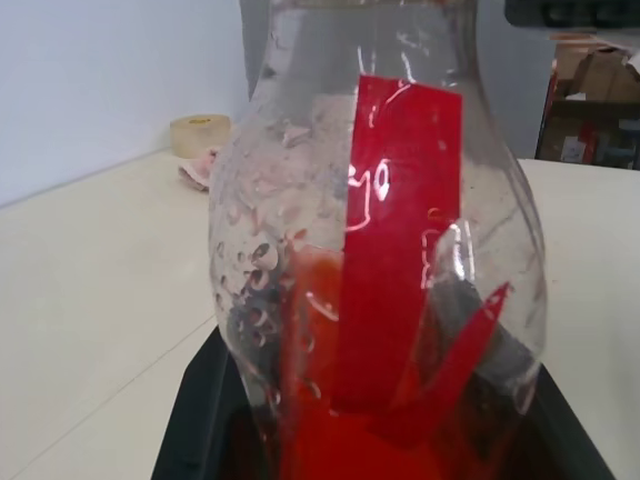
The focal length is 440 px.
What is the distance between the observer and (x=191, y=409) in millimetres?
62

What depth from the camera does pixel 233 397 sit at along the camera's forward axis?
64mm

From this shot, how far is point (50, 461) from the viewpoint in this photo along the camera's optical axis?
241mm

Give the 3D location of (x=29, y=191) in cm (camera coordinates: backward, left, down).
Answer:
(-60.6, 41.3, -6.9)

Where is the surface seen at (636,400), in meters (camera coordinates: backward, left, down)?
(-0.263, -0.190, 0.097)

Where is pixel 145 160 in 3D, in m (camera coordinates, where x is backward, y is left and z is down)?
(-0.732, 0.297, -0.134)

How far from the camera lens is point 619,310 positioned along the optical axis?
0.329 meters

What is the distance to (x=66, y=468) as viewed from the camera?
9.32 inches

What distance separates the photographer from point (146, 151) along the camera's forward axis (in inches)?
29.71

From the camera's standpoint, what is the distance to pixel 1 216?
559 mm

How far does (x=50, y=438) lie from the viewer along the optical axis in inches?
10.01

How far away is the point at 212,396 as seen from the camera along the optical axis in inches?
2.48
